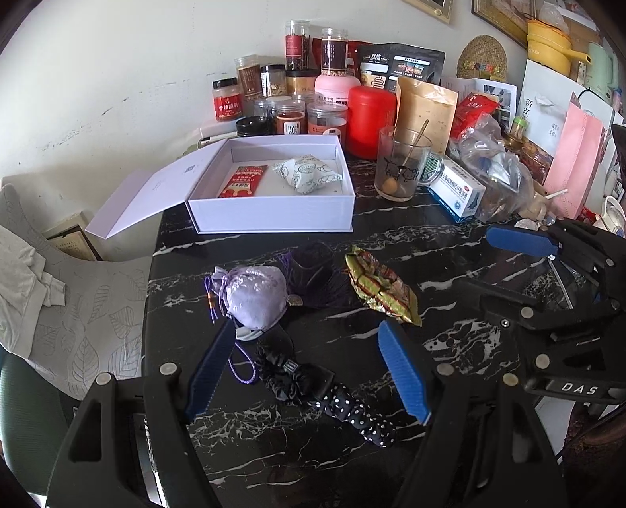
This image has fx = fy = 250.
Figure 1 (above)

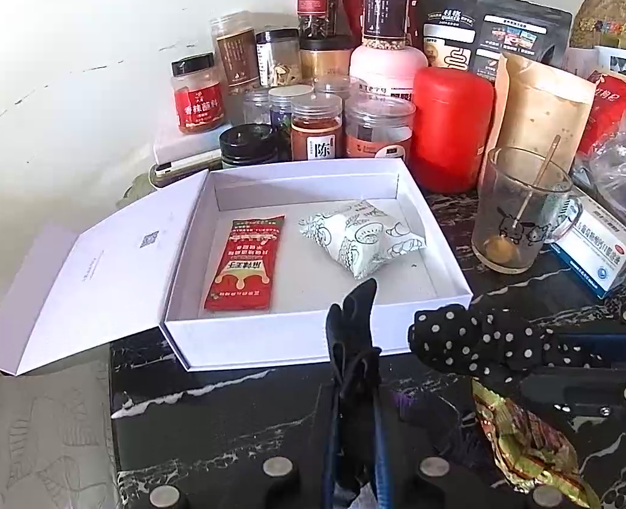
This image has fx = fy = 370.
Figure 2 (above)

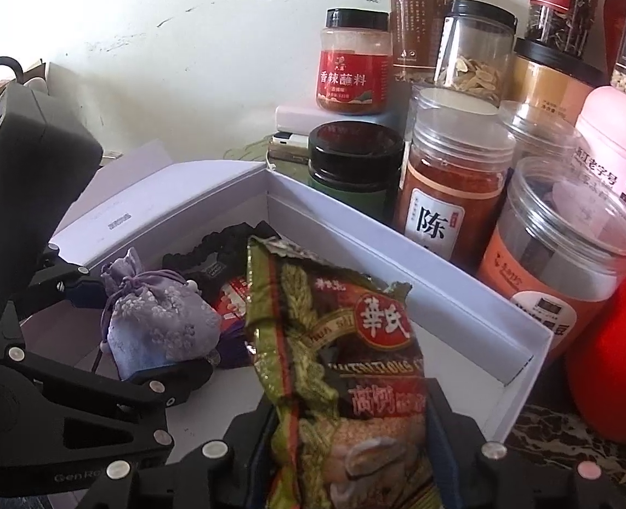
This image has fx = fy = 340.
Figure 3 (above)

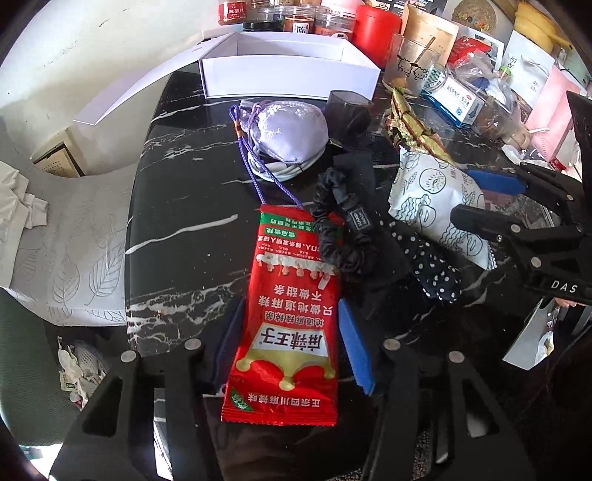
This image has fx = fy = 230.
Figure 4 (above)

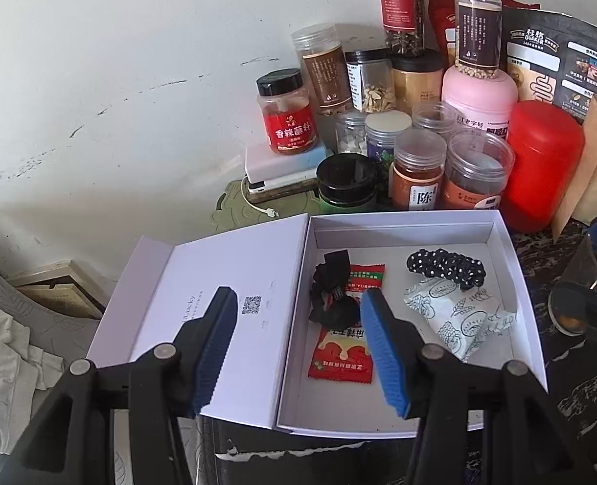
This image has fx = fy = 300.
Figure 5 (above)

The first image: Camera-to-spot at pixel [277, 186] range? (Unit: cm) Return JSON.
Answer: {"answer_cm": 41.6}
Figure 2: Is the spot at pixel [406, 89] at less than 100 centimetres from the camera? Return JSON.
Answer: {"answer": true}
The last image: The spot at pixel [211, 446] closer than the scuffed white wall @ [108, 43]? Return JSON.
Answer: {"answer": true}
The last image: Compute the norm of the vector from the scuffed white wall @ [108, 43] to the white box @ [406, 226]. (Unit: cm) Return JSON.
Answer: {"answer_cm": 47.5}
